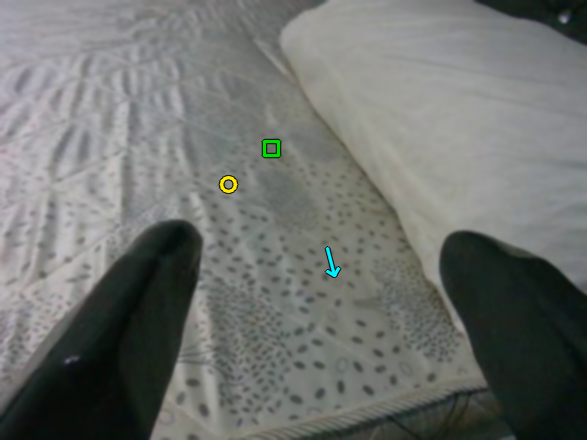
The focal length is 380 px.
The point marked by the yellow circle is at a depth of 43.1 cm.
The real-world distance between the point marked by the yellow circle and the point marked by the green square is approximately 10.4 cm.
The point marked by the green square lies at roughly 50.7 cm from the camera.
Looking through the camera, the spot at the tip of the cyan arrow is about 35.0 cm away.
